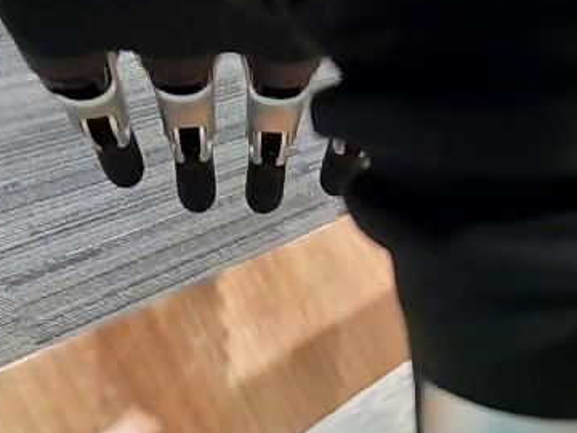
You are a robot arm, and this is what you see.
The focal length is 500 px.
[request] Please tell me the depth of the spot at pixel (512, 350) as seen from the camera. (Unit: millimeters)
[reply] The camera is 68 millimeters from the spot at pixel (512, 350).
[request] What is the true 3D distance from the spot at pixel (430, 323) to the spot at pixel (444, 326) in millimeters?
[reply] About 2 millimeters.
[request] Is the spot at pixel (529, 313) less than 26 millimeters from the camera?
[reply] Nope
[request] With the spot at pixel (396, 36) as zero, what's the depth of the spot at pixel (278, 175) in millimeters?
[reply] By about 119 millimeters.
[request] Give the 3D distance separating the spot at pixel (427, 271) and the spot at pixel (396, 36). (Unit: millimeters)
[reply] Looks like 29 millimeters.
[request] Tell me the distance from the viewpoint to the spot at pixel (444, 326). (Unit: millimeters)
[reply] It's roughly 71 millimeters from the lens.
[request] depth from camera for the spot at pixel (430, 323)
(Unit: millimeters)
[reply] Its depth is about 72 millimeters.
